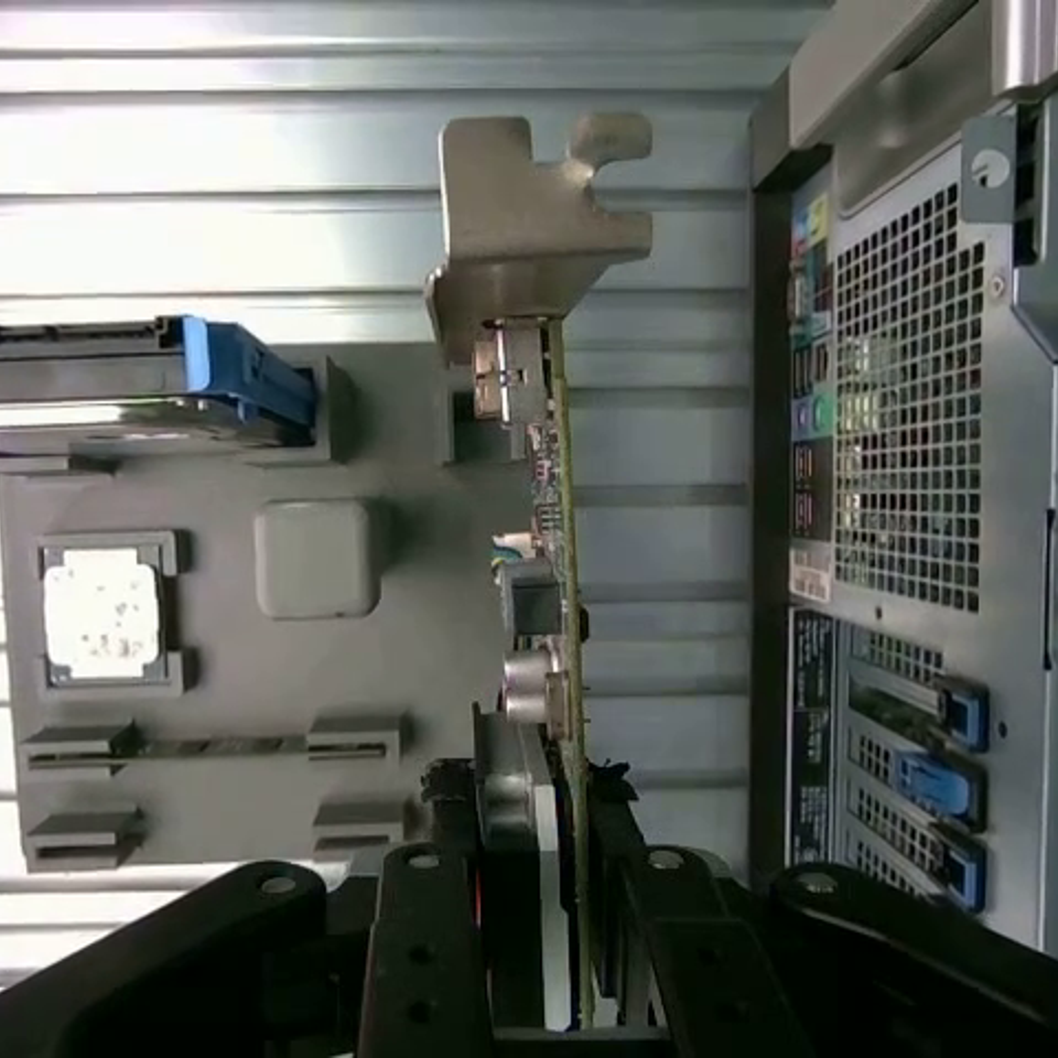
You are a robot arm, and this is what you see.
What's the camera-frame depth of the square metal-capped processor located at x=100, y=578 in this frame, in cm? approximately 33 centimeters
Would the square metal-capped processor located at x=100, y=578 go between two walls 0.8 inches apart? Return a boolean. false
